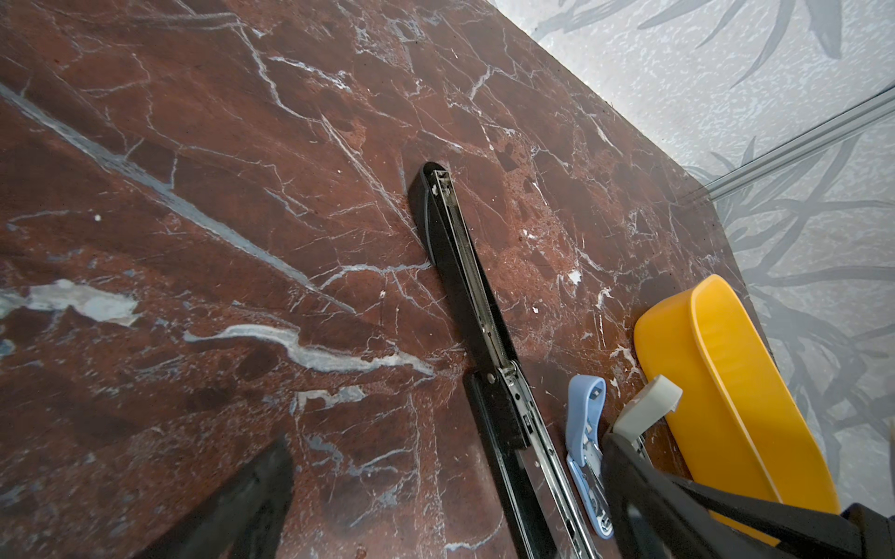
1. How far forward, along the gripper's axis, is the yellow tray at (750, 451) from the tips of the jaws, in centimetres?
10.3
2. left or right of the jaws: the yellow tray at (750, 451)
right
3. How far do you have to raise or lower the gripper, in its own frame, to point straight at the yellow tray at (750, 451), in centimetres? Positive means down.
14.3
